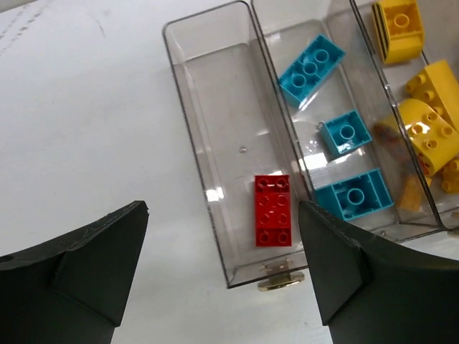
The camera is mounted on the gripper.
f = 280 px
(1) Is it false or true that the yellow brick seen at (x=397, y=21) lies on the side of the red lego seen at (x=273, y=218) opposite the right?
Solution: false
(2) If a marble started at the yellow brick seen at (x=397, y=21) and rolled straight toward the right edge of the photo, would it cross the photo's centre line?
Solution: no
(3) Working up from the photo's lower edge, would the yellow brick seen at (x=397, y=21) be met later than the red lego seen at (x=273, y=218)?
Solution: yes
